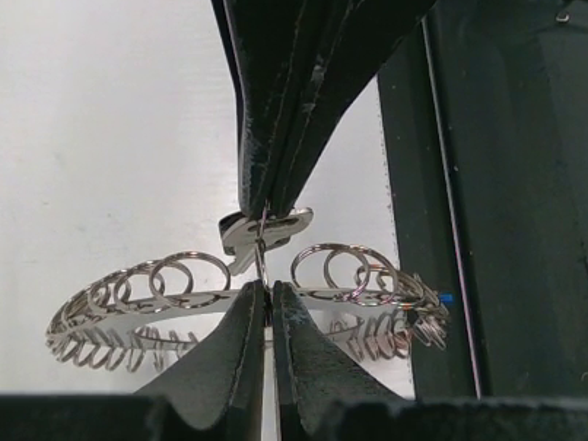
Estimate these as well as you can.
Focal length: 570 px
Quick one: depth of the point at x=549, y=324 (mm)? Format: JSON
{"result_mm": 299}
Guess how far the point at x=454, y=235 is from the lens. Give it in mm. Format: JSON
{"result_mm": 317}
As seen in the photo, which lies farther from the camera: the point at x=107, y=381 or the point at x=550, y=19? Format: JSON
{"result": "point at x=550, y=19"}
How far away does the point at x=556, y=342 sit from the point where this was shot (mm)? Format: JSON
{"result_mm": 296}
What's the distance to the point at x=364, y=121 from the camera position (mm)? Format: JSON
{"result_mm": 333}
What's the range from the camera to the point at x=474, y=319 (mm)? Format: JSON
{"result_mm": 303}
I want to know how far the point at x=107, y=381 is from the point at x=364, y=121. Give it in mm. Format: JSON
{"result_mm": 199}
